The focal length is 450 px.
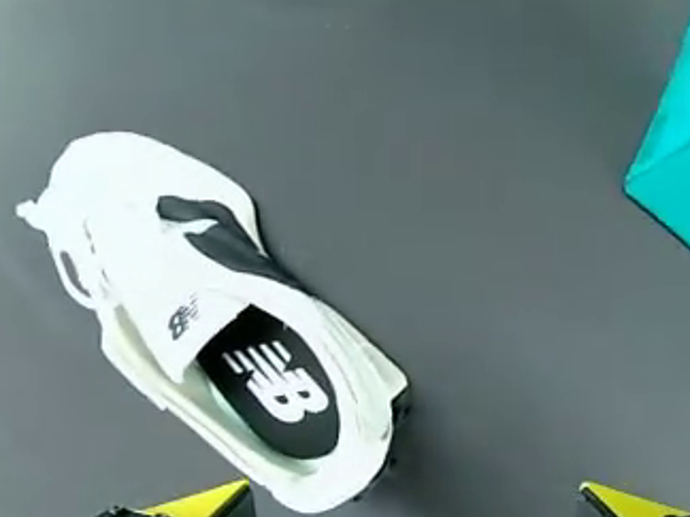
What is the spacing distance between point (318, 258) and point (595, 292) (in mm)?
183

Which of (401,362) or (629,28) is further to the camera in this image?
(629,28)

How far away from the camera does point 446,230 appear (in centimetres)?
27.9

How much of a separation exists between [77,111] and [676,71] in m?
0.507

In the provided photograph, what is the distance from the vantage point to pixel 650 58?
11.39 inches

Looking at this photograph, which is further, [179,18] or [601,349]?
[179,18]

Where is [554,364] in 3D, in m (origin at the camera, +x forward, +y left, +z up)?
(0.257, -0.133, -0.066)

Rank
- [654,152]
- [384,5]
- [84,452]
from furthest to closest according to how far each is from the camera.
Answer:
[384,5] > [84,452] > [654,152]

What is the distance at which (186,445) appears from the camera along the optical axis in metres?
0.272

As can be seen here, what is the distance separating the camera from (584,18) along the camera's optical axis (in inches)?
11.84

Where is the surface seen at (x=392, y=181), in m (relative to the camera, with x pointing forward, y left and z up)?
(0.288, -0.030, 0.050)

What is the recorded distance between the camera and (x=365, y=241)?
28.3 centimetres

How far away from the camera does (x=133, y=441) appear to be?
27.7 centimetres

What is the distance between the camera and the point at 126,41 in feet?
1.114

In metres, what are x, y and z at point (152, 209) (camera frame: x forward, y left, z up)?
(0.229, 0.106, 0.029)

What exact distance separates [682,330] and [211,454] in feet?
1.120

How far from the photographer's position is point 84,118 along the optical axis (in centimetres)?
32.9

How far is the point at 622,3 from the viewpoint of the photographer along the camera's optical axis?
11.87 inches

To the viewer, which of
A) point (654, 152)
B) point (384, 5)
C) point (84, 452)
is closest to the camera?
point (654, 152)

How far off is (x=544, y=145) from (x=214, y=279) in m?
0.231

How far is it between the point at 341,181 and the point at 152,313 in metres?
0.149

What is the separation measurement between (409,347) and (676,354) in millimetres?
193
